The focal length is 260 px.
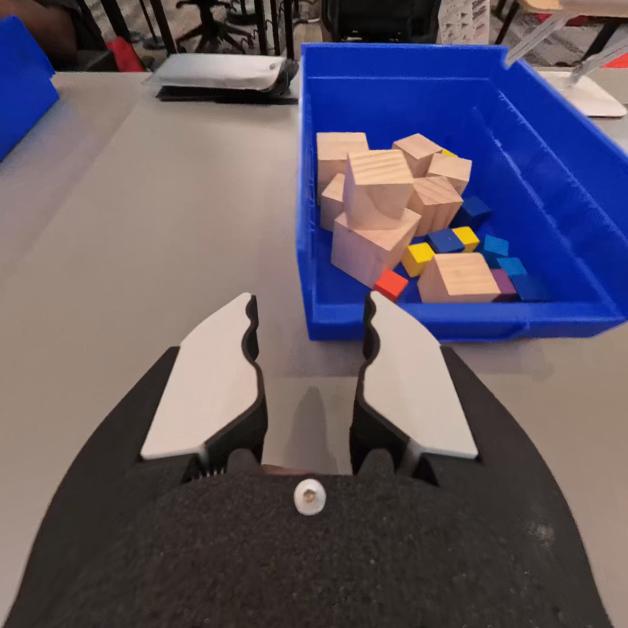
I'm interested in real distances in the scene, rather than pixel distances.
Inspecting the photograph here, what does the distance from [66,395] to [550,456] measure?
0.333 meters

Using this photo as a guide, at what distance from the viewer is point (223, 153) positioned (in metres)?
0.345

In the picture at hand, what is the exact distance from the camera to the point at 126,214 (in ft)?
0.931

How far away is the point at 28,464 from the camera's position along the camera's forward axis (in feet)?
0.543

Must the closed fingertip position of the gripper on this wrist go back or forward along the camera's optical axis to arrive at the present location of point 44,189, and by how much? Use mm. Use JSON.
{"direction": "forward", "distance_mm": 193}

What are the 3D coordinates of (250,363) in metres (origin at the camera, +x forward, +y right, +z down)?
(0.085, -0.020, 0.016)

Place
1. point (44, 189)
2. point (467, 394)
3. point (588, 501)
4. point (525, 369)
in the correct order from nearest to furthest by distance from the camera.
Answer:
point (467, 394) → point (588, 501) → point (525, 369) → point (44, 189)

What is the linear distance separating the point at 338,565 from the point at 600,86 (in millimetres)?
793

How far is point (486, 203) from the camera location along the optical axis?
27.9 cm

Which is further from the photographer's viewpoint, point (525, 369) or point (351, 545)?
point (525, 369)

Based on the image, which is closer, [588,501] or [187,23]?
[588,501]

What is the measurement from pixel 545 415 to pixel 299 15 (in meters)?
4.141

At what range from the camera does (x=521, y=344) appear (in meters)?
0.214

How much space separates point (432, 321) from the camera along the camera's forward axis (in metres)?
0.166

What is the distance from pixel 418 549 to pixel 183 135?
47.3cm

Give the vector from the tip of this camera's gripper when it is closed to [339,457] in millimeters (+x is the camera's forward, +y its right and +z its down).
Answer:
(27, 18, 103)

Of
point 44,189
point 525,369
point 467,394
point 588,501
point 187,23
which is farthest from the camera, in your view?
point 187,23

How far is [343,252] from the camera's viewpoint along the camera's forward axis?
0.741 feet

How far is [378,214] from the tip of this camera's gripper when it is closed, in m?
0.092

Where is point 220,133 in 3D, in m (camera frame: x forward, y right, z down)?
(0.369, -0.131, -0.253)

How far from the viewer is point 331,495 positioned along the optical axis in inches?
1.94

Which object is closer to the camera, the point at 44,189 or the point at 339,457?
the point at 339,457

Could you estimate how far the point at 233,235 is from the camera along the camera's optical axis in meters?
0.270

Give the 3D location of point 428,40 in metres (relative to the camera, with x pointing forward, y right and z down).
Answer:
(1.222, 0.533, -1.267)

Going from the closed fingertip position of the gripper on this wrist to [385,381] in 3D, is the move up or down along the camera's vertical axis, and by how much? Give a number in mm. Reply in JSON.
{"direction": "down", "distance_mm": 29}

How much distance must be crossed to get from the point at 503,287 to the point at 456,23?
2.461m

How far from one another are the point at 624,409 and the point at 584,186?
163mm
